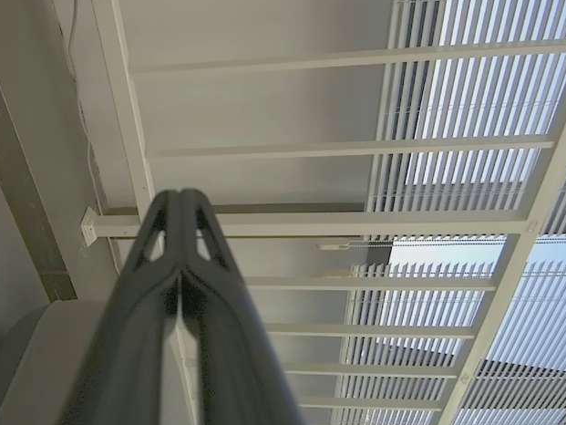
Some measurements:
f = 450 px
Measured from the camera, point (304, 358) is 1506 mm away.
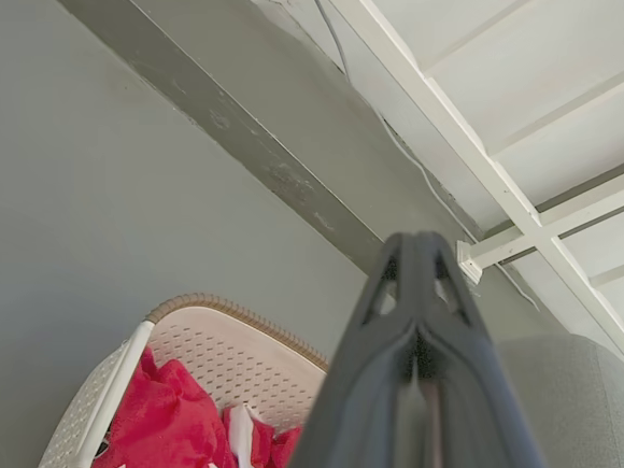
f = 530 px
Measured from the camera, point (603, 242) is 1145 mm away.
